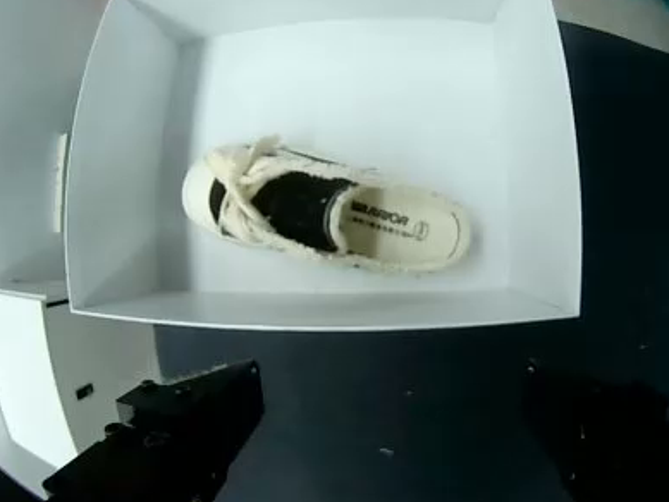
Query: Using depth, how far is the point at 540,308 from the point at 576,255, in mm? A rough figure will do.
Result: 47 mm
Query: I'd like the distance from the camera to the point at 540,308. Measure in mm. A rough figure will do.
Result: 214 mm
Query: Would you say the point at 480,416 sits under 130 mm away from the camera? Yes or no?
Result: no
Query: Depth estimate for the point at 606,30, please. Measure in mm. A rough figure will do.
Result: 931 mm
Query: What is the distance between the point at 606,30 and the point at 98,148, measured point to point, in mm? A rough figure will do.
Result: 1625 mm
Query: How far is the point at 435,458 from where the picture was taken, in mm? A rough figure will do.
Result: 339 mm
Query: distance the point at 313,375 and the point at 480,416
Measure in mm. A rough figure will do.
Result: 180 mm
